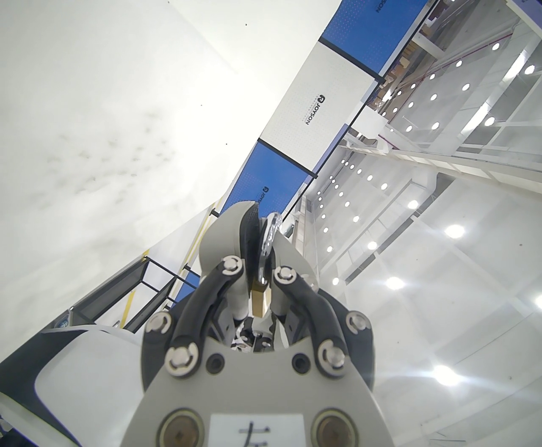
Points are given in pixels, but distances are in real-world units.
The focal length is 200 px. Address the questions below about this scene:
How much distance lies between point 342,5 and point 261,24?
3.159 m

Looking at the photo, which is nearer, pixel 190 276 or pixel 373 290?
pixel 190 276

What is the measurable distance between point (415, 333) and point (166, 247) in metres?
7.866

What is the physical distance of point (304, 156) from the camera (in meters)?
2.976

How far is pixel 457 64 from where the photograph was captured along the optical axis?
8.156 m

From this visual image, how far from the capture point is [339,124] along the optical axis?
2.686 meters

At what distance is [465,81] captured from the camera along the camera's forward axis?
7.503m

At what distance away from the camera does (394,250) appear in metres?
8.160

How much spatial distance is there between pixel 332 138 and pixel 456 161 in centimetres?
664.8

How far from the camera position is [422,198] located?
26.486ft

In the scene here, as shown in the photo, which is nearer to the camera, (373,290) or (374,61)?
(374,61)

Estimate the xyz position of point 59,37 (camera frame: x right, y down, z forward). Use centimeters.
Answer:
(-9.0, -8.2, 7.6)

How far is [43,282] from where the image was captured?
0.164 meters

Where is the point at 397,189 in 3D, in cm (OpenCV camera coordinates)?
(609.1, -157.9, 904.6)

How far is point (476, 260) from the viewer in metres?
5.610

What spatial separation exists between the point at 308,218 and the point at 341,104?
923.7 cm

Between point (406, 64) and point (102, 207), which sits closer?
point (102, 207)
